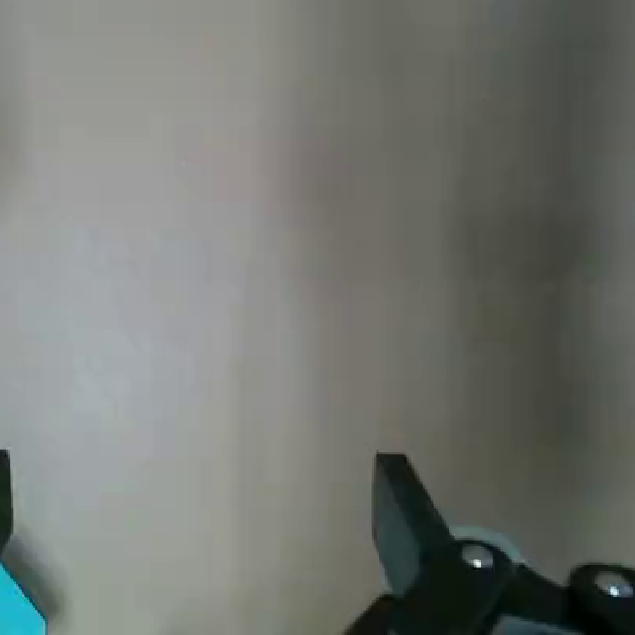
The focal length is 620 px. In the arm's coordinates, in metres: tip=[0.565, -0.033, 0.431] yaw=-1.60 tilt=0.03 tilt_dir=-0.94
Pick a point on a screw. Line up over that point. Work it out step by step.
Screw: pixel (613, 583)
Going straight down, the gripper lands at: (217, 265)
Error right in the picture ≈ 0.063 m
Error up in the picture ≈ 0.011 m, after correcting for the viewing angle (in raw pixels, the point is below the landing spot)
Picture right, in the arm's axes = (cos(yaw), sin(yaw)) = (cos(-1.60), sin(-1.60)) = (-0.029, -1.000)
Picture up, in the arm's axes = (-sin(yaw), cos(yaw)) = (1.000, -0.029)
Move = error right × picture right + error up × picture up = 0.063 × (-0.029, -1.000) + 0.011 × (1.000, -0.029) = (0.009, -0.063) m
New position = tip + move = (0.565, -0.033) + (0.009, -0.063) = (0.574, -0.096) m
Length of the move = √(0.009² + (-0.063)²) = 0.064 m
Lined up before the move (within 0.02 m)? 0.064 ≥ 0.02, so no
